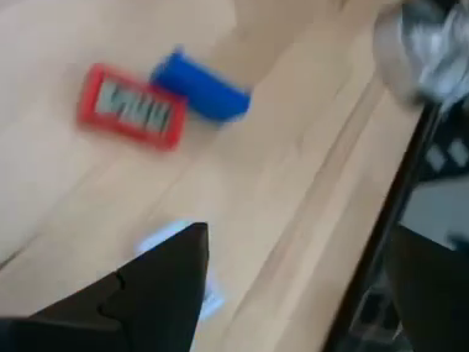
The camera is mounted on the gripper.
the red clock max extent:
6 cm.
the blue block seen at (220, 100) max extent:
6 cm.
the red clock est. width:
3 cm.
depth at the red clock:
25 cm.
camera depth of the blue block seen at (220, 100):
27 cm.
